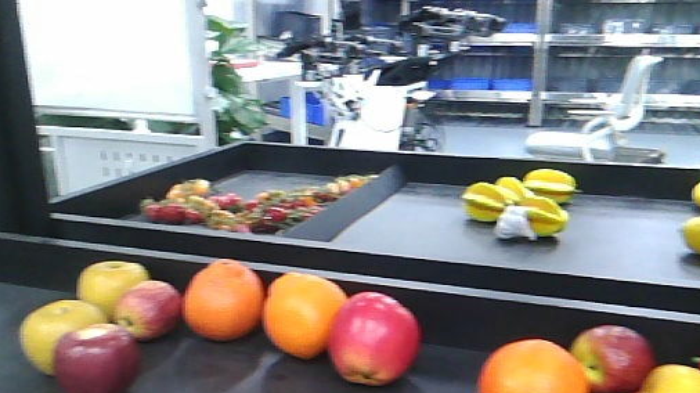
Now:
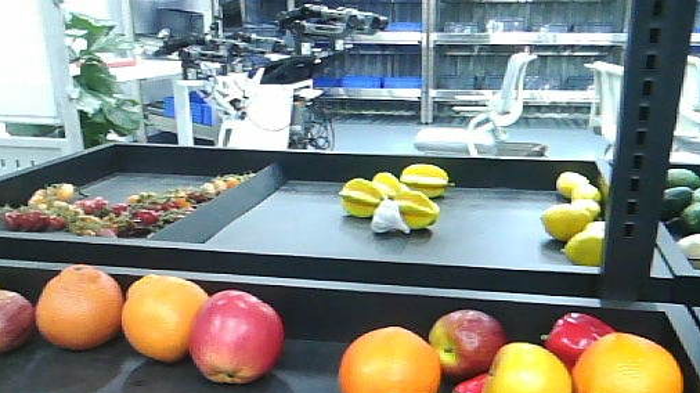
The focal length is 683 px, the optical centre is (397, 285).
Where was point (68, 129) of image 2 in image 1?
[204, 127]
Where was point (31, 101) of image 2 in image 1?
[171, 100]
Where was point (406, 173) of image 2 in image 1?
[529, 178]
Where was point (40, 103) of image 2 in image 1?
[180, 101]
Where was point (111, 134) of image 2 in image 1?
[235, 133]
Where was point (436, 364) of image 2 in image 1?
[584, 382]
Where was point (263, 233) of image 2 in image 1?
[387, 234]
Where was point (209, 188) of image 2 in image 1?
[333, 188]
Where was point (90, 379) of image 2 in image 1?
[232, 371]
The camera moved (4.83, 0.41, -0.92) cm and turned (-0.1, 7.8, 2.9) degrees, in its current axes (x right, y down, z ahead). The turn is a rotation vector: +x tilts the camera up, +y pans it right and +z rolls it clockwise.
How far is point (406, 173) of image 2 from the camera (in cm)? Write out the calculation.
Match in image 1: (529, 178)
Lens distortion: small
Without the rotation = (529, 178) rotated by (0.1, -7.8, -2.9) degrees = (429, 174)
Disparity in x = 429 - 406 = 23 px
Pixels from centre = 429 - 397 = 32 px
Depth = (focal length × move right - pixels from centre × move ahead) / disparity = (683 × 4.83 - 32 × (-0.92)) / 23 = (3298.89 - (-29.44)) / 23 = 3328.33 / 23 = 144.7 cm
